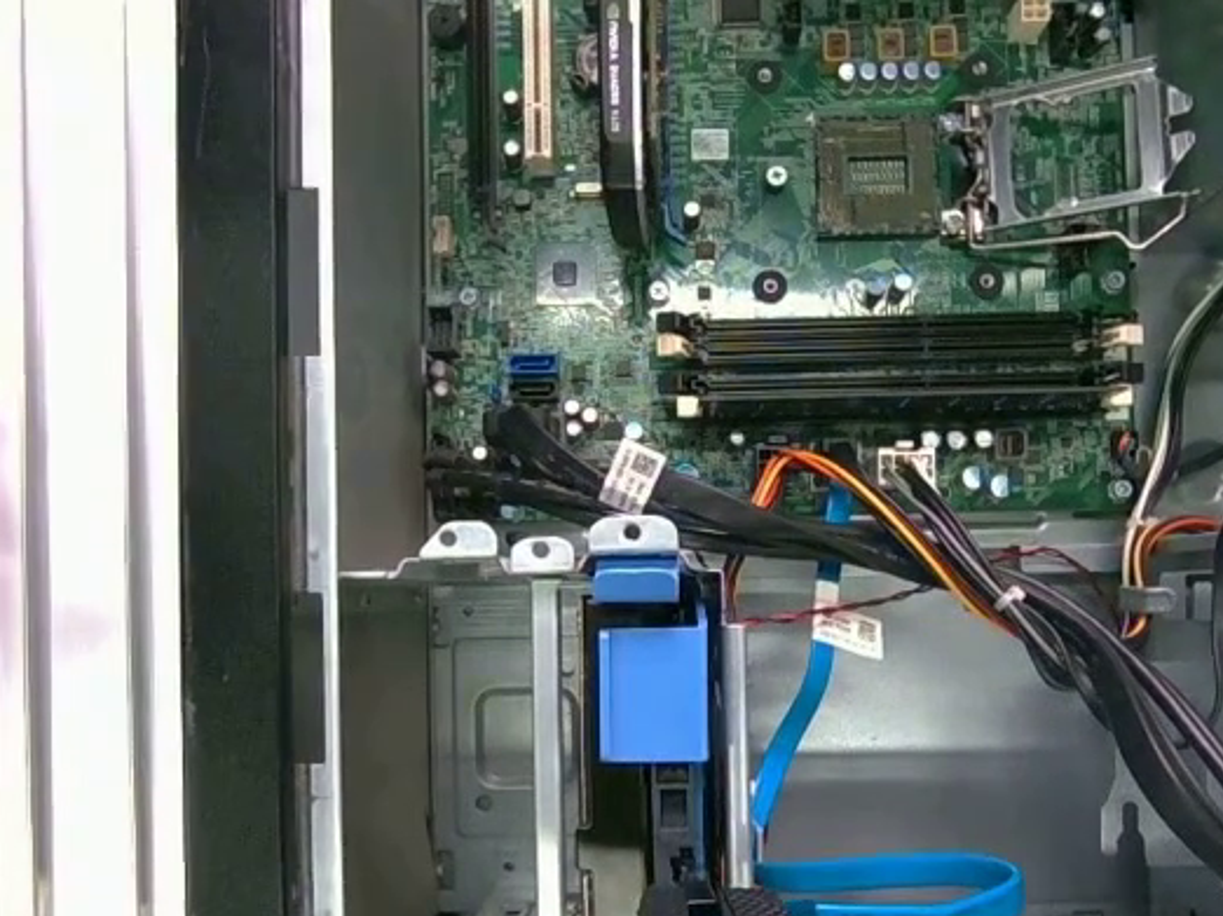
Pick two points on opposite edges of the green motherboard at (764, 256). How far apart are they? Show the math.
Physical size ≈ 24.3 cm
Edges: (429, 256), (1128, 256)
Size in pixels = 1128 − 429 = 699 px
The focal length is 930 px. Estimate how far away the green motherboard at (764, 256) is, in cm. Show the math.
Distance = focal length × physical size ÷ size in pixels = 930 × 24.3 ÷ 699 = 32.3 cm
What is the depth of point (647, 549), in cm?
18.0
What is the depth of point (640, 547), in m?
0.180
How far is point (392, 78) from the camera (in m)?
0.288
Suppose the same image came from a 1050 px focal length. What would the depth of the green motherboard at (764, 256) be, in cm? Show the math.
Distance = focal length × physical size ÷ size in pixels = 1050 × 24.3 ÷ 699 = 36.5 cm
